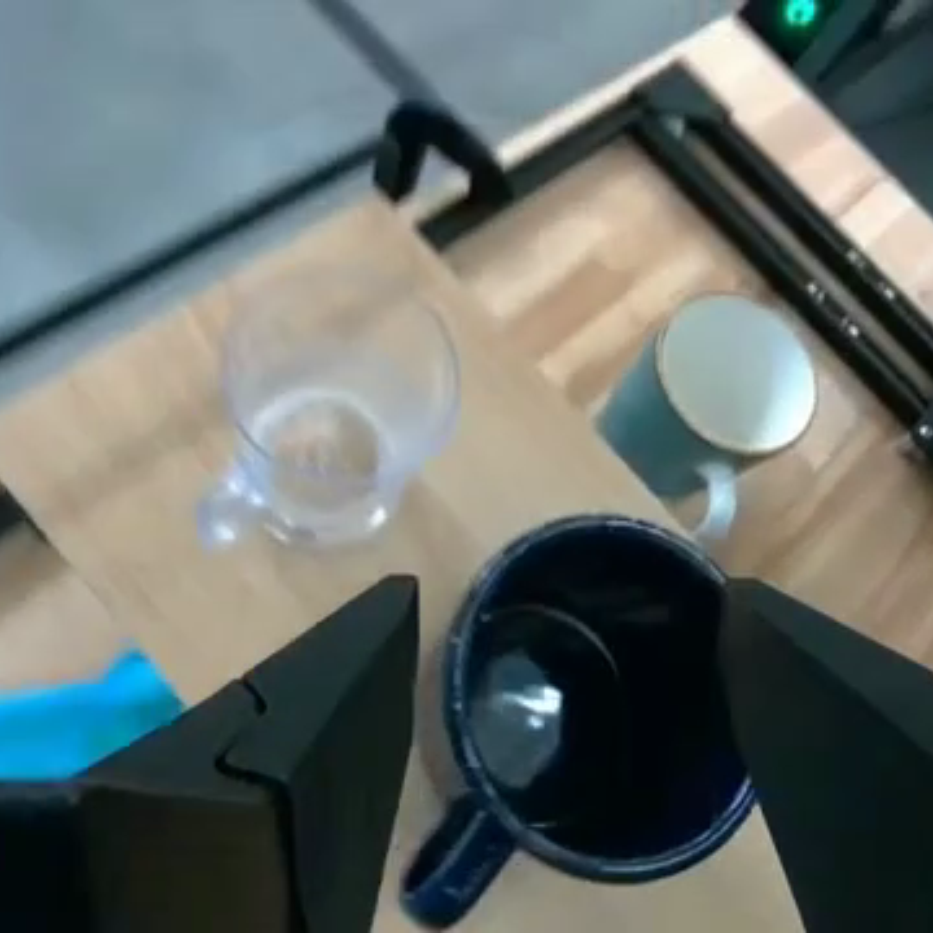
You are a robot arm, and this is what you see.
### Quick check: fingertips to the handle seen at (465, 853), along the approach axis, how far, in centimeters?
The handle seen at (465, 853) is 9 centimeters ahead.

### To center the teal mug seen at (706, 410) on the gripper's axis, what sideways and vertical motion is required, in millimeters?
Shift 85 millimeters right and 56 millimeters down.

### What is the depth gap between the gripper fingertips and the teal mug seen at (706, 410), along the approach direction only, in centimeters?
Close to 30 centimeters.

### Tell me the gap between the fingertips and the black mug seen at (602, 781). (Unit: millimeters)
My estimate: 207 millimeters.

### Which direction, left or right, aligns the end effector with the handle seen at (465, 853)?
Left, judging by the image.

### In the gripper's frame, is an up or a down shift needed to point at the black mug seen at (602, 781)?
The gripper should go down.

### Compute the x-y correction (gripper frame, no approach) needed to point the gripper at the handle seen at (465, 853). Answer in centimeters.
It's 2 centimeters left and 13 centimeters down in the gripper's frame.

